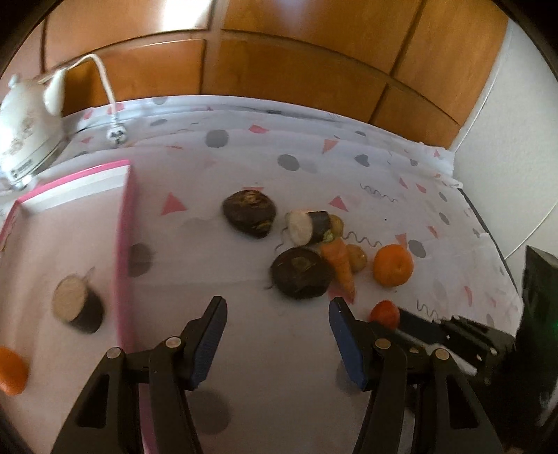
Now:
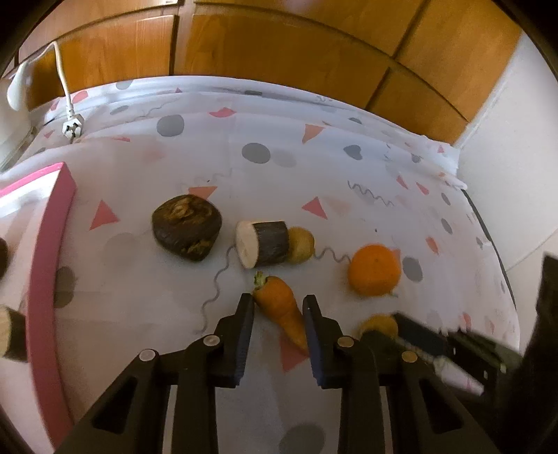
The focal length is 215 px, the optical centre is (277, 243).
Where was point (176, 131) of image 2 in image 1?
[221, 143]
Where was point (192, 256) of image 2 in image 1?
[258, 233]
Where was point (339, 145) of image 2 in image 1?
[351, 154]
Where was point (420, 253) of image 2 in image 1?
[423, 238]
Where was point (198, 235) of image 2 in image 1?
[264, 217]
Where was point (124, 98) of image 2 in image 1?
[159, 112]
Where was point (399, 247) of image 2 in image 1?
[405, 231]
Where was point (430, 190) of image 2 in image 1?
[428, 189]
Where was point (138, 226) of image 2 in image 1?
[207, 213]
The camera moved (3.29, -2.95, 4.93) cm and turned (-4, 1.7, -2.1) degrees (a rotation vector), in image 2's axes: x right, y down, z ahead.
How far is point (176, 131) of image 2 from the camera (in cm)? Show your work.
Same point in image 1: (221, 143)
Lens distortion: too large to triangulate
Estimated depth: about 18.5 cm
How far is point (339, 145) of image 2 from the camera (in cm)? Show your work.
Same point in image 1: (351, 154)
Lens distortion: too large to triangulate
Estimated depth: about 25.0 cm
